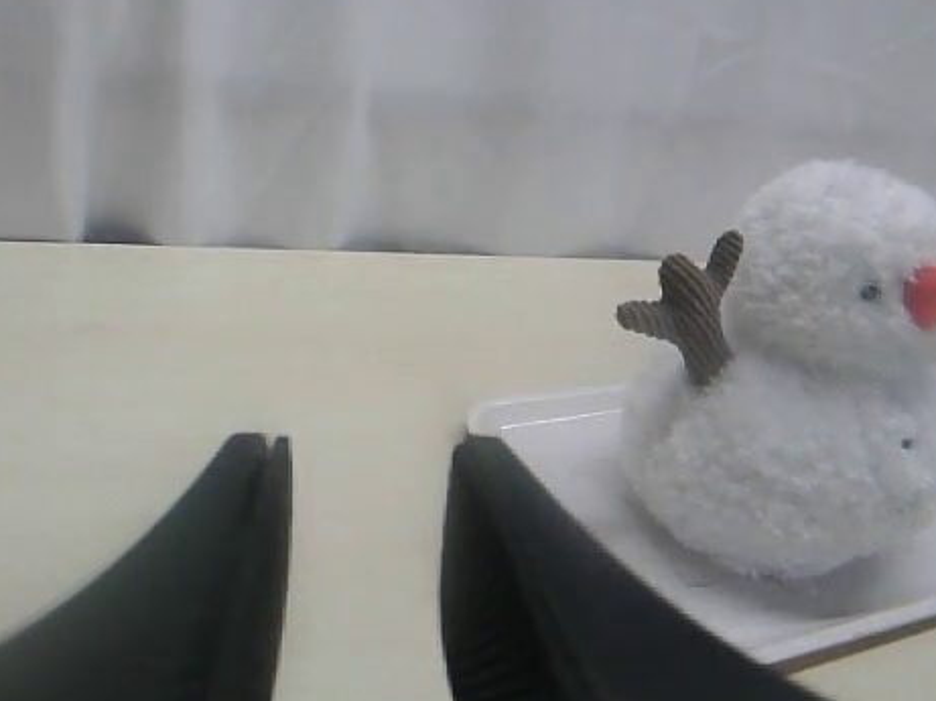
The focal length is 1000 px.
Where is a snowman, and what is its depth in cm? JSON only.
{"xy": [807, 380], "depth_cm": 40.1}
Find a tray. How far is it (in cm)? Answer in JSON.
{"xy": [545, 423], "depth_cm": 55.6}
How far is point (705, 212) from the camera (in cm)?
82.6
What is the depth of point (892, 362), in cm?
40.0
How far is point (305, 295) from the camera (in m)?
0.665
